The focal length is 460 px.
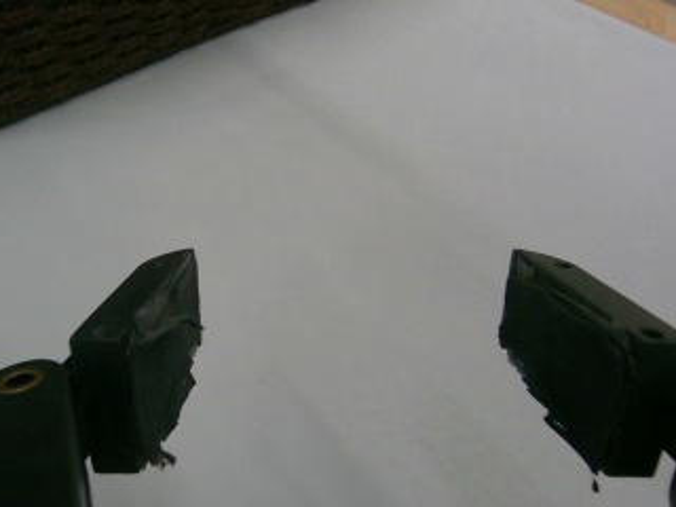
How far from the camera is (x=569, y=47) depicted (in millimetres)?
347

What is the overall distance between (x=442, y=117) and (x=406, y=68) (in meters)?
0.055

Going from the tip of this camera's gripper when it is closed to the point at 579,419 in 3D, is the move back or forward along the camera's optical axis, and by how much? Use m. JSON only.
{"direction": "back", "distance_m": 0.033}

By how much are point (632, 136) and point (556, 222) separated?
9.7cm

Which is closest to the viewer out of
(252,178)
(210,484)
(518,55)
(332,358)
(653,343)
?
(653,343)

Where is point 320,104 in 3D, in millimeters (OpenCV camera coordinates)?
(-12, -98, 301)

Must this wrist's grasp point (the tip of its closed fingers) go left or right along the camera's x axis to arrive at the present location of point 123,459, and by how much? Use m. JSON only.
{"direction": "left", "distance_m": 0.035}

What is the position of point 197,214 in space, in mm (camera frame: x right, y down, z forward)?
(-77, -21, 247)

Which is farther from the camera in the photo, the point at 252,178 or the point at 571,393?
the point at 252,178

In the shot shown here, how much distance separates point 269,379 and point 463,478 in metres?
0.087

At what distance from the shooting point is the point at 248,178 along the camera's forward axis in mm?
263

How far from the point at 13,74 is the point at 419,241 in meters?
0.255

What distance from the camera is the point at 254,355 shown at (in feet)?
0.671

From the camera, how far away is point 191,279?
87 mm

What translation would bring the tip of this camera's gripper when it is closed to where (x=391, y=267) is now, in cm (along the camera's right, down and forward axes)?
(2.4, 0.0, 12.1)

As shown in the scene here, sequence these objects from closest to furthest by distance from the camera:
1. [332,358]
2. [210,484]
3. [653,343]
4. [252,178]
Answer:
[653,343]
[210,484]
[332,358]
[252,178]

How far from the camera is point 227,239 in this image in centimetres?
23.9

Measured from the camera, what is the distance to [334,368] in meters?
0.203

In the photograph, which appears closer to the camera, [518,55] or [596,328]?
[596,328]

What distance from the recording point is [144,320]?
6.9 cm

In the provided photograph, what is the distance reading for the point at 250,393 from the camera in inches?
7.70

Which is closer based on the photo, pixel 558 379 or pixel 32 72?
pixel 558 379

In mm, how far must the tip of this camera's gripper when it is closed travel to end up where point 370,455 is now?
104

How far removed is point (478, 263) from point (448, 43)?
196mm

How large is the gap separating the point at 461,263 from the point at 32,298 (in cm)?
21.3

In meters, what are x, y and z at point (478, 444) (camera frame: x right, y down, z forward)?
(0.057, 0.077, 0.189)

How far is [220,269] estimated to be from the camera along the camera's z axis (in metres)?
0.229
